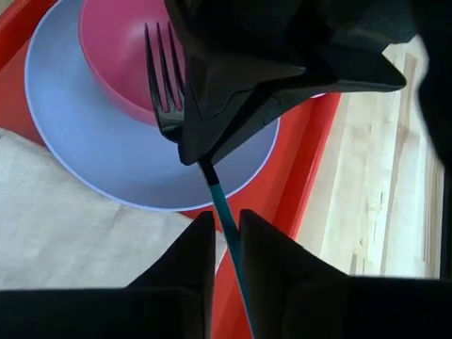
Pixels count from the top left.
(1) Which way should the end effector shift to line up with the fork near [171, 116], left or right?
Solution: Left.
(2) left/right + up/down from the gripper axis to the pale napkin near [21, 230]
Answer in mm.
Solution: Left: 153 millimeters and down: 77 millimeters.
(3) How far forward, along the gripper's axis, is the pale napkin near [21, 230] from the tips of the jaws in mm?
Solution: 119 millimeters.
